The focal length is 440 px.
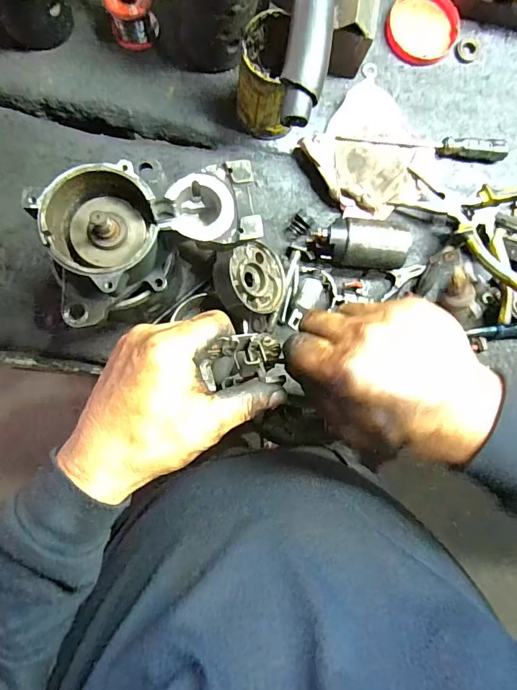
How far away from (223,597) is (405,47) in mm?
602

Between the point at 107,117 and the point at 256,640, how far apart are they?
0.528 metres

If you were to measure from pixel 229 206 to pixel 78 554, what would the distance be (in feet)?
0.845

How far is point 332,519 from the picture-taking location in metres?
0.283

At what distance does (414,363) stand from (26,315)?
0.417m

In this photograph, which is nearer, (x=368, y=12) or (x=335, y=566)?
(x=335, y=566)

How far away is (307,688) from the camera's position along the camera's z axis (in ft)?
0.682

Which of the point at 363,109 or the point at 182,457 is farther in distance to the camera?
the point at 363,109

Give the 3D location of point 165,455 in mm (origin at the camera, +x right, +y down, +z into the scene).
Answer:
(-55, 64, 269)

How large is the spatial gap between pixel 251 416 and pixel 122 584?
0.408 feet

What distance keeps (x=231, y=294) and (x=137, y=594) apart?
0.889 feet

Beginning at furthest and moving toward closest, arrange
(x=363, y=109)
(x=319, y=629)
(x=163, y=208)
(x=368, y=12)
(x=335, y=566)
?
(x=363, y=109), (x=368, y=12), (x=163, y=208), (x=335, y=566), (x=319, y=629)

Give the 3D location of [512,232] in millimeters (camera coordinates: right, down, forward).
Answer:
(305, -135, 520)

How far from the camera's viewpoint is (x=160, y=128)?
1.676ft

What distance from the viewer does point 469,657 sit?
0.710ft

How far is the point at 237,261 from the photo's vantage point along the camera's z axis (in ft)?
1.513

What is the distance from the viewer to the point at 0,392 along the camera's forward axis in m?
1.104

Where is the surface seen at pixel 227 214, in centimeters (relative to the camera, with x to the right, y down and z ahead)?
(-2.5, -10.5, 35.1)

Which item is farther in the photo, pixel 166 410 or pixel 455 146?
pixel 455 146

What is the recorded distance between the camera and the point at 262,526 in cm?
27.4

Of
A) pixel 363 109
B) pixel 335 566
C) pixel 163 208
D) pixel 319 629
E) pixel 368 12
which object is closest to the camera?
pixel 319 629

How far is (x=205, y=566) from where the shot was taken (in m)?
0.257

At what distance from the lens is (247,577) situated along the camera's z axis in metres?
0.250
